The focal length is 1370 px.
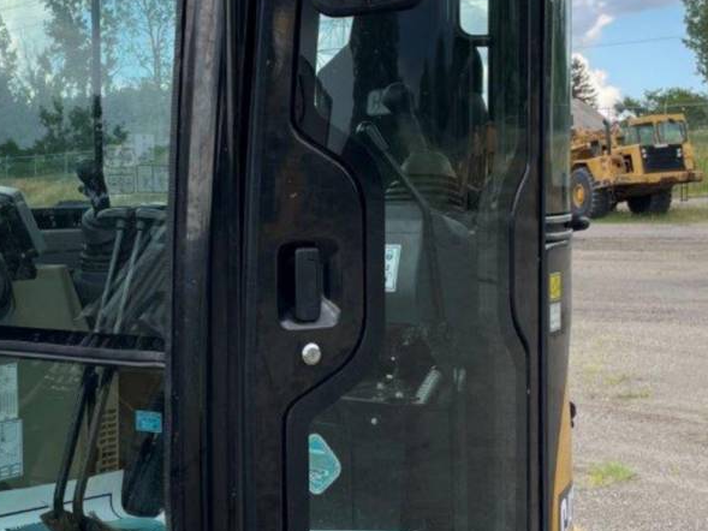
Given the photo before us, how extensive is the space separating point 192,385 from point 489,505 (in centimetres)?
74

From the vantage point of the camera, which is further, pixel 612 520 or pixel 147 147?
pixel 612 520

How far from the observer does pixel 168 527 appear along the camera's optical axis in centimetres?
221

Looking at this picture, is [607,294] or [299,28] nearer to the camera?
[299,28]

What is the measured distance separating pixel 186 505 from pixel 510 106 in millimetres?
951

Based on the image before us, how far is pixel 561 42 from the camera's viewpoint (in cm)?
276

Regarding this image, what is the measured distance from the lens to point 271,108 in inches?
84.7

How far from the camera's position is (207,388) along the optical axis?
7.03 feet

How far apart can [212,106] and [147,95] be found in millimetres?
238

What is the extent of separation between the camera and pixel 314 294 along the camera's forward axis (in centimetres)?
220

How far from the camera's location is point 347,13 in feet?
6.69

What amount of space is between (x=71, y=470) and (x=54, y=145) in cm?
59

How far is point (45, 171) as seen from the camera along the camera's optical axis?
96.9 inches

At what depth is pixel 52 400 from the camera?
2428 millimetres

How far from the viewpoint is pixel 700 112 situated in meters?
40.9

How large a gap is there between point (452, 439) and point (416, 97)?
0.63m

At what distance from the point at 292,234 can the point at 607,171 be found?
2830 centimetres

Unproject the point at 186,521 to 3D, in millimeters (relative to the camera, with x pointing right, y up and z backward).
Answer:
(-267, -412, -2178)

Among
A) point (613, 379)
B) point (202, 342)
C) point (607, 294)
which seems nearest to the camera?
point (202, 342)

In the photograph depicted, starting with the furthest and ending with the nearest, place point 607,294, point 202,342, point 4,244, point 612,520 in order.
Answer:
point 607,294, point 612,520, point 4,244, point 202,342

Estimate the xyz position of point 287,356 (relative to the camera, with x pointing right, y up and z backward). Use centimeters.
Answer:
(-11, -15, -219)

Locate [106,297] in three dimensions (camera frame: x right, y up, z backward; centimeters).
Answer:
(-43, -6, -235)

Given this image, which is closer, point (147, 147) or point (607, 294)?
point (147, 147)
